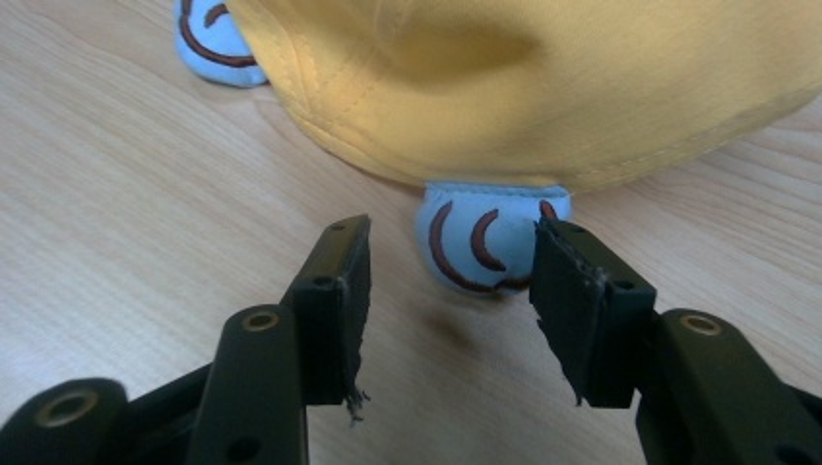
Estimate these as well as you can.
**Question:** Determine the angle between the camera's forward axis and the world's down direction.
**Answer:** 25 degrees

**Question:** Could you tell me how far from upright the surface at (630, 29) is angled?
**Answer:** 44 degrees

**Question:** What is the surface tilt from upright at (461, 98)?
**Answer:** 31 degrees

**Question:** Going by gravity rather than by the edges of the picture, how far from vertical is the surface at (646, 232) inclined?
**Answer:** 90 degrees

